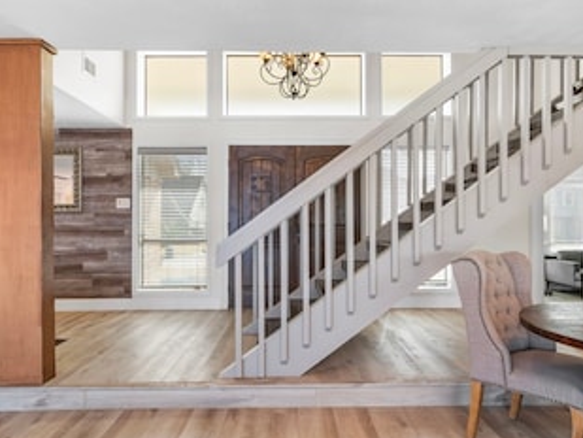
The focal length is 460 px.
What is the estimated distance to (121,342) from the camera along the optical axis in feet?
13.2

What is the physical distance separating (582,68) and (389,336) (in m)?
3.39

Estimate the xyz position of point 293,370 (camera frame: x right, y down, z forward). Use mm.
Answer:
(17, 987, 2989)

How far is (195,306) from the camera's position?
5.65 metres

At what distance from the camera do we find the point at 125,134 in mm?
5597

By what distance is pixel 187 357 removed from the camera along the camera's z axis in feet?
11.7

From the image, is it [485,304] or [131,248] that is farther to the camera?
[131,248]

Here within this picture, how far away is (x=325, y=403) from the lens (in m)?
2.85

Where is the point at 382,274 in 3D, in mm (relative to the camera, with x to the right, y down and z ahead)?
(602, 366, 3014)

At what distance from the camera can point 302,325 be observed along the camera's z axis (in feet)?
9.79

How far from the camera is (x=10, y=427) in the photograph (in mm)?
2606

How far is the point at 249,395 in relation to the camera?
285 cm

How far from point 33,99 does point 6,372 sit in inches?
66.6

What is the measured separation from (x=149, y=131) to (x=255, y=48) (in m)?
3.01

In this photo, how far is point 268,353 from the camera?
3.01 meters

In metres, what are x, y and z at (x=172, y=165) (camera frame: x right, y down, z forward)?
(-1.47, -0.67, 5.71)

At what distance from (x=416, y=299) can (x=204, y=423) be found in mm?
3669

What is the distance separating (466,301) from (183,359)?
217 cm

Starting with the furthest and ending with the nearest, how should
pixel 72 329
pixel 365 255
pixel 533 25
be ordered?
pixel 72 329
pixel 365 255
pixel 533 25

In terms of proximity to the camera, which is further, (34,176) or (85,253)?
(85,253)

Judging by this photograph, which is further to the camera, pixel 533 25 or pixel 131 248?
pixel 131 248

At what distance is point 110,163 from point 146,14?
336 centimetres

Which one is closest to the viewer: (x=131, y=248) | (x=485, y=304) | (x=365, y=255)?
(x=485, y=304)
